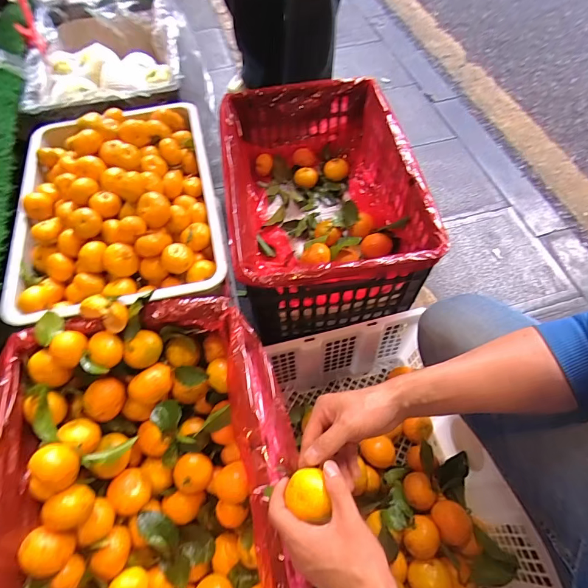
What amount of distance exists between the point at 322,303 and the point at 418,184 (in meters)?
0.266

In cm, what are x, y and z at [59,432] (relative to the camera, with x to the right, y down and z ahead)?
(-33.2, 19.5, 52.9)

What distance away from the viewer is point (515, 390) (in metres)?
0.412

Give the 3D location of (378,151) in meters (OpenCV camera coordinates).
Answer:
(0.190, -0.321, 0.852)

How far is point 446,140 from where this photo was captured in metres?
1.257

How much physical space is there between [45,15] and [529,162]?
1548mm

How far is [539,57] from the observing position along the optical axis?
5.496ft

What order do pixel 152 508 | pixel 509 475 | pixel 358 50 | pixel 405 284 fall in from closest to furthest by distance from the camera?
pixel 509 475 < pixel 152 508 < pixel 405 284 < pixel 358 50

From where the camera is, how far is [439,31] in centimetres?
194.7

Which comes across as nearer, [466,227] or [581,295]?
[581,295]

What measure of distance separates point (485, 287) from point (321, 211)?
1.470 ft

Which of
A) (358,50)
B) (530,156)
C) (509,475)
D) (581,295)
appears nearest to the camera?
(509,475)

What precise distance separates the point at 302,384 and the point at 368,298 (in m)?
0.236

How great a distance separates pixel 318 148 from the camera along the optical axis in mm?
967

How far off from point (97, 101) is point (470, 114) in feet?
4.269

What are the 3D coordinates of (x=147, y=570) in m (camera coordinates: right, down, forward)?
(-0.221, 0.416, 0.563)

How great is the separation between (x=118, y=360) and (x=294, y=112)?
0.667 meters

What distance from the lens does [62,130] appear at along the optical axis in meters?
0.785

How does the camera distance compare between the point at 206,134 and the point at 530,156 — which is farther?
the point at 530,156

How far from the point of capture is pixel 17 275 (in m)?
0.587

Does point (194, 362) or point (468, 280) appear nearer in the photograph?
point (194, 362)

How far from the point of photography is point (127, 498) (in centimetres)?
55.7

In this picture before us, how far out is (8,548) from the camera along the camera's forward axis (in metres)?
0.457
